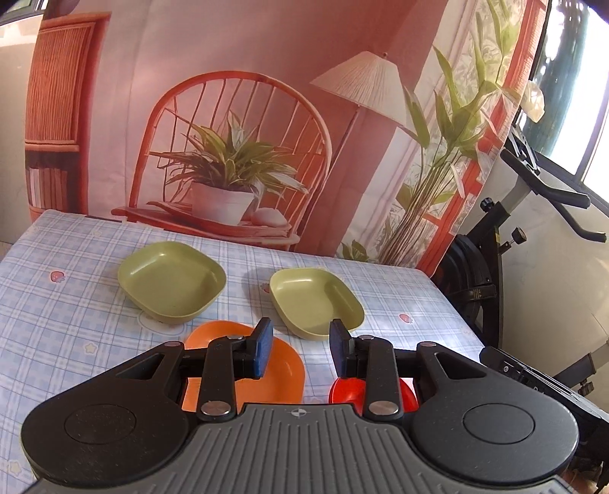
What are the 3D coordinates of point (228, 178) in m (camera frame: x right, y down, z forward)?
(-0.150, -0.167, 0.580)

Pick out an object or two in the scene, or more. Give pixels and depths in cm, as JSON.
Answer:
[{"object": "table", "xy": [399, 288], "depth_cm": 61.7}, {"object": "red bowl", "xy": [344, 391], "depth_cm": 31.9}, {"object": "orange plate", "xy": [281, 364], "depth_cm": 34.3}]

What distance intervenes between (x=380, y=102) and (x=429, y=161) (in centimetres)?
21.7

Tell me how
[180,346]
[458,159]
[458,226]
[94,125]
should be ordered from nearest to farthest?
[180,346] < [94,125] < [458,159] < [458,226]

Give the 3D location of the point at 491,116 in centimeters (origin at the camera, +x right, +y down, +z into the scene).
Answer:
(54.1, -39.6, 59.3)

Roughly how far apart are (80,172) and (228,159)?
34.9 centimetres

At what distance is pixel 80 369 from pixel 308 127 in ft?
1.89

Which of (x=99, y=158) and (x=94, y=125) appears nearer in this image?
(x=94, y=125)

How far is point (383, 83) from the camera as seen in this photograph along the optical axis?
1.661ft

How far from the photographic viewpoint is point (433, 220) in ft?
2.54

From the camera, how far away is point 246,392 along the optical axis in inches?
11.99

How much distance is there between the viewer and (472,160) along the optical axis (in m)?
0.68

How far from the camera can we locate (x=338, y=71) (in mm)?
479

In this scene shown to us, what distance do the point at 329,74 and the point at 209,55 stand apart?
9.36 inches

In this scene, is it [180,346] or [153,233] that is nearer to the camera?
[180,346]

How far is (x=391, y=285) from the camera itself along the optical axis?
617mm

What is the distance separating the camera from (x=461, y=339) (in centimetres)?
52.7

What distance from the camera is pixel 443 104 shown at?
0.56 metres
